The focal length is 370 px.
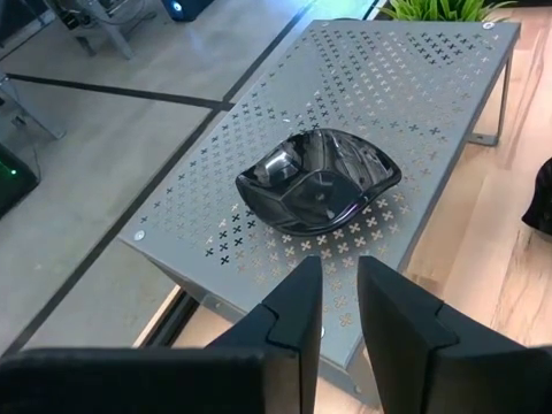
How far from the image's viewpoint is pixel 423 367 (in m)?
0.059

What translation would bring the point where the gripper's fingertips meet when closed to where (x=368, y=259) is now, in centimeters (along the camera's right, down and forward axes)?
(0.7, -0.6, -0.6)

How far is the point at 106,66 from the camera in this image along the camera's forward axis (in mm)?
3255

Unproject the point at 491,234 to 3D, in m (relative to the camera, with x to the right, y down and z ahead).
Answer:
(0.207, 0.026, 0.339)

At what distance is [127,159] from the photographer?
227.2cm

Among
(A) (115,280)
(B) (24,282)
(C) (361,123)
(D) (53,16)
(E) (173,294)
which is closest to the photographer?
(C) (361,123)

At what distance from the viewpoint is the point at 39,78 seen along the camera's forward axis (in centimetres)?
358.8

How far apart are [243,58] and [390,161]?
99.85 inches

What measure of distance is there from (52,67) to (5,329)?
108.13 inches

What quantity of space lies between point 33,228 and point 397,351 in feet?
8.196

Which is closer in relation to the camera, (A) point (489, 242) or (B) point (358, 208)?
(B) point (358, 208)

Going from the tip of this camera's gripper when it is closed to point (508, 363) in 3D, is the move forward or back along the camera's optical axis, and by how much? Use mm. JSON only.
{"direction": "back", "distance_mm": 70}

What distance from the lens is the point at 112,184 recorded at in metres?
2.165

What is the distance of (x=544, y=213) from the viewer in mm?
313

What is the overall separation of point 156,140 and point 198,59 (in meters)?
0.849

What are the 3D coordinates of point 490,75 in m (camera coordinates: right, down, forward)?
(0.167, -0.103, 0.276)

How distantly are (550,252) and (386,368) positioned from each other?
0.319 m

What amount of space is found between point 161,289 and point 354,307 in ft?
4.871

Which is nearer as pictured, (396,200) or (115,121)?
(396,200)

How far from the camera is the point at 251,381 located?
36 millimetres

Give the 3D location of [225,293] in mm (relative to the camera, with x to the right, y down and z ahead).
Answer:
(-32, 56, 242)

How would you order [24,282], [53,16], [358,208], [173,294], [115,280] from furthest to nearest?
1. [53,16]
2. [24,282]
3. [115,280]
4. [173,294]
5. [358,208]

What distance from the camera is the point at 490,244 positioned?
0.333 metres

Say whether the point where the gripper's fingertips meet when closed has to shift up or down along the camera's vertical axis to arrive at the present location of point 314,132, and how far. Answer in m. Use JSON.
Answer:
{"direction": "up", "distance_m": 0.072}

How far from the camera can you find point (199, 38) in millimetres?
3000

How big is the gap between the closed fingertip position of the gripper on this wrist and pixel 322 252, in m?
0.128

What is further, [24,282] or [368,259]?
[24,282]
